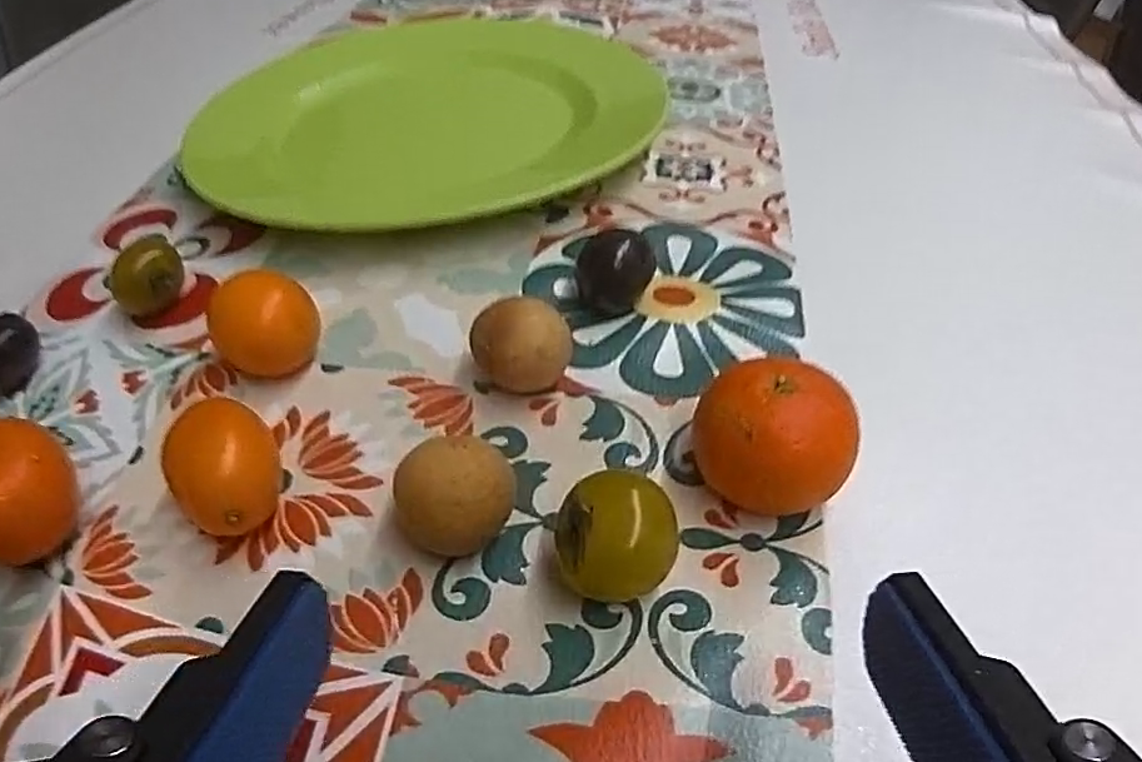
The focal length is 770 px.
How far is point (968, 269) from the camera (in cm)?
27.6
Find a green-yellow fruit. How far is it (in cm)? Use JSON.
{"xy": [618, 519], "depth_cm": 15.9}
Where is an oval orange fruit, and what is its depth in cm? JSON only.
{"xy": [777, 424], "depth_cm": 17.3}
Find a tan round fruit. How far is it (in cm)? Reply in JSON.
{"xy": [450, 486], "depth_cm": 16.7}
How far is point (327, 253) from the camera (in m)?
0.271
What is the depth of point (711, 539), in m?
0.185
